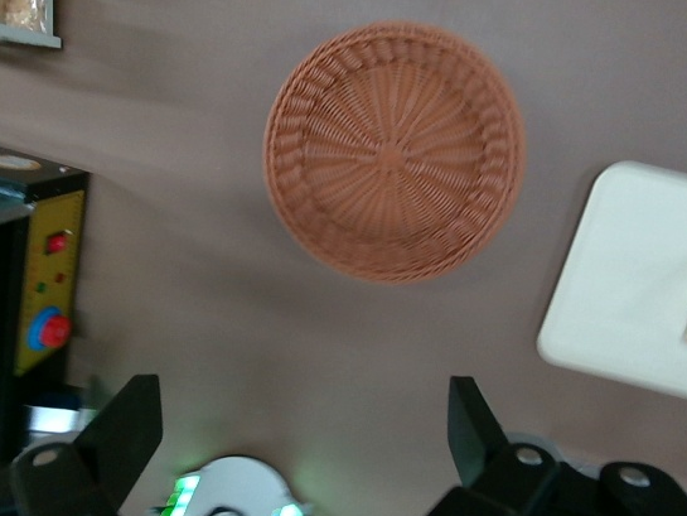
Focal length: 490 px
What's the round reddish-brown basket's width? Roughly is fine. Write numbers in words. twenty-nine centimetres
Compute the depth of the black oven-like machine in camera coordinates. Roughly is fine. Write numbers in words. fifty-two centimetres
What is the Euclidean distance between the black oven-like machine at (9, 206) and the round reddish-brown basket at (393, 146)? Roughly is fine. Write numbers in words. forty-three centimetres
